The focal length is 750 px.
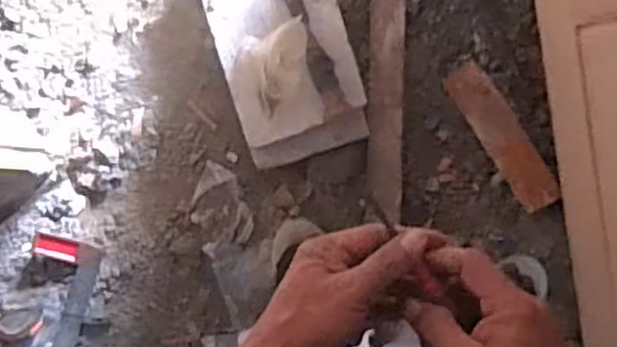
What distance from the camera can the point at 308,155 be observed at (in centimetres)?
128.5

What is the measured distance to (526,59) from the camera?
131.8 cm

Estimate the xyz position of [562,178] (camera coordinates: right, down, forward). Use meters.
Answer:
(0.408, 0.011, 1.251)

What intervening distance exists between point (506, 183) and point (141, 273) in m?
0.67

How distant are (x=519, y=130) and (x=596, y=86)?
0.804 ft

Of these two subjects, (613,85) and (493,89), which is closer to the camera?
(613,85)

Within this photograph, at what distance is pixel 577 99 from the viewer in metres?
1.15

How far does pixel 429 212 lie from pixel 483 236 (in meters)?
0.10

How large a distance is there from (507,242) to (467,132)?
8.12 inches

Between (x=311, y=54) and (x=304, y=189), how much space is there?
0.917 feet

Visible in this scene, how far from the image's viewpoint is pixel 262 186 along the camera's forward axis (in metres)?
1.35

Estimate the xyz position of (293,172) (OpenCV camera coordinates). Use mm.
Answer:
(-29, -2, 1347)

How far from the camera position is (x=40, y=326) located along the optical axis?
4.253ft

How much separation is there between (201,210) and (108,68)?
299 millimetres

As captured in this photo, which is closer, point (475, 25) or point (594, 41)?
point (594, 41)

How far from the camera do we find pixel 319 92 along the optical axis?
3.879 feet

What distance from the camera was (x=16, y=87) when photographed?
50.86 inches

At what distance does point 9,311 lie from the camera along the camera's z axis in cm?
125.9

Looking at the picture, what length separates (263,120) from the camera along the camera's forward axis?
120.3 centimetres

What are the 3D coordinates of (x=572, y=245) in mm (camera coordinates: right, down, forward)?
(433, 120, 1272)
